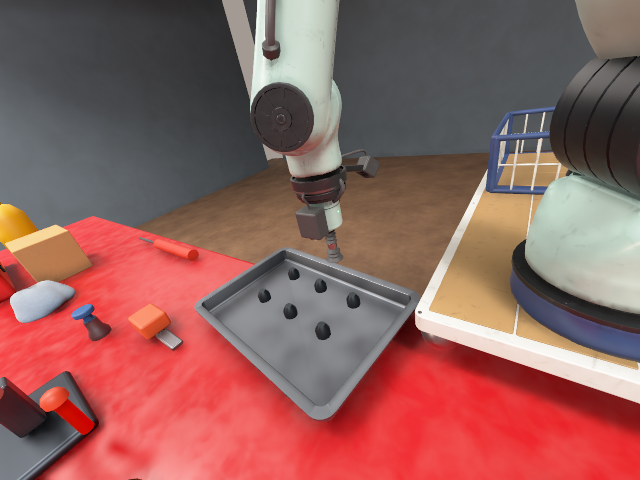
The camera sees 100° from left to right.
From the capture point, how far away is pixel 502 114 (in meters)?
3.652

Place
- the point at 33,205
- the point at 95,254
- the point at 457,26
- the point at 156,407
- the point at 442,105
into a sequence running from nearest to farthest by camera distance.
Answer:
1. the point at 156,407
2. the point at 95,254
3. the point at 33,205
4. the point at 457,26
5. the point at 442,105

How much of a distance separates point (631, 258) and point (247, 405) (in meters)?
0.449

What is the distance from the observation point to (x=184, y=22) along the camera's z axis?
4.270 meters

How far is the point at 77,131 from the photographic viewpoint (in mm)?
3456

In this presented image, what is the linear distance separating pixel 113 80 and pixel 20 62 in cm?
87.2

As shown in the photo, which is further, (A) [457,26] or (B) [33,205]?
(A) [457,26]

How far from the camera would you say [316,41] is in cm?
18.4

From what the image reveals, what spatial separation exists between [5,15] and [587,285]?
5083 millimetres

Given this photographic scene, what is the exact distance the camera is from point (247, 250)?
2.715m

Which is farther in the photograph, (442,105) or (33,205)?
(442,105)

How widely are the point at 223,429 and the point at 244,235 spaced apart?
2.804 metres

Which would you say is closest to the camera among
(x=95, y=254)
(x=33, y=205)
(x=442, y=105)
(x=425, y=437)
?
(x=425, y=437)

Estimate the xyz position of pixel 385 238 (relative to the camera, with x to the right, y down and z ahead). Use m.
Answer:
(0.583, -0.013, 2.398)

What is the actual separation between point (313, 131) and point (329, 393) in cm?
34.2

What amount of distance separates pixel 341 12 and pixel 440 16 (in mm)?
1521

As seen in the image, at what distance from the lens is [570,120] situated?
235 millimetres

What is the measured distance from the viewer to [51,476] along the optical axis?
1.161 feet

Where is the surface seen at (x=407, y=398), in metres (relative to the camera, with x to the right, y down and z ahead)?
(0.115, 0.208, 0.353)

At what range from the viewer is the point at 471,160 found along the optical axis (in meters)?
3.797

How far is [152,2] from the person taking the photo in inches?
153.43

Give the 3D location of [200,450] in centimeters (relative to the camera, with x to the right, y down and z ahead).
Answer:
(-15.4, 27.1, 34.6)

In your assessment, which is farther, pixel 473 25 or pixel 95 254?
pixel 473 25
